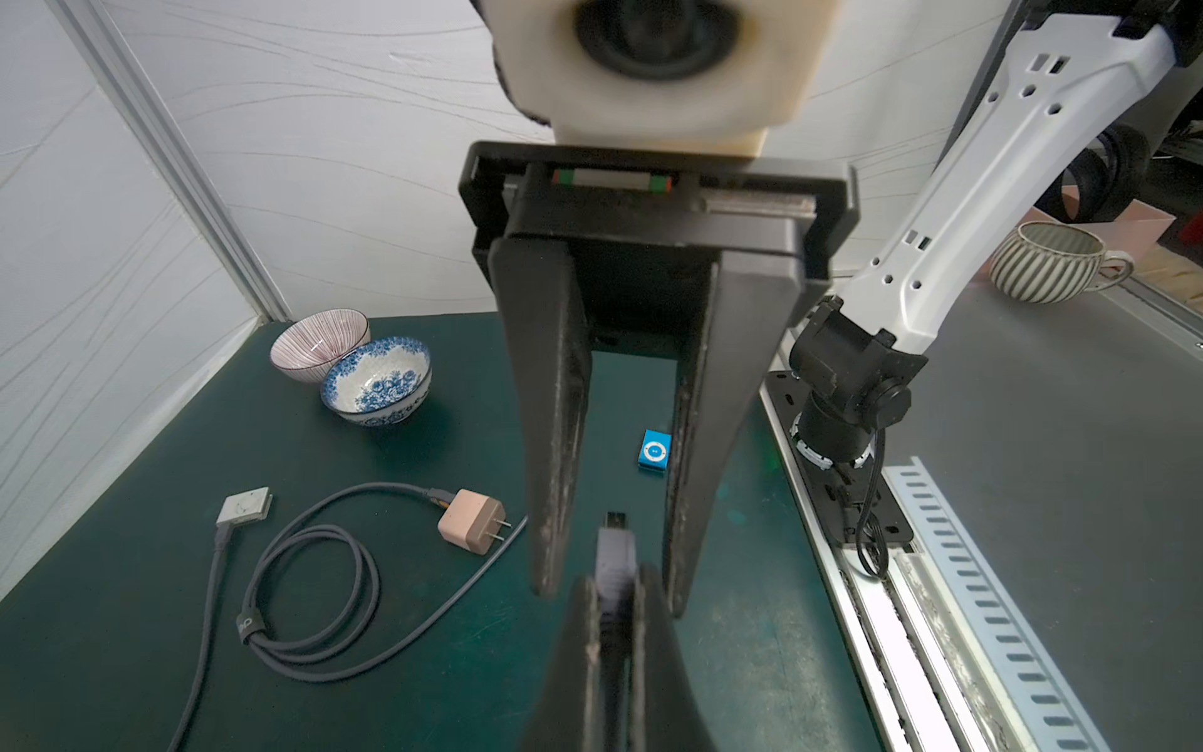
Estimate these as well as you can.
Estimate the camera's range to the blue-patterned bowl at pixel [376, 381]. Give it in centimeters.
52.0 cm
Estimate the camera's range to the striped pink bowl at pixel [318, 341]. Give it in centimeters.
55.6 cm
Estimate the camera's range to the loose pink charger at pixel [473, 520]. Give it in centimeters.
37.1 cm
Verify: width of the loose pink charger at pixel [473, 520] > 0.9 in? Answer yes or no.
Yes
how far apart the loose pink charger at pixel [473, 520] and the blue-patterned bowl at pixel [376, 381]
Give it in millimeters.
244 mm
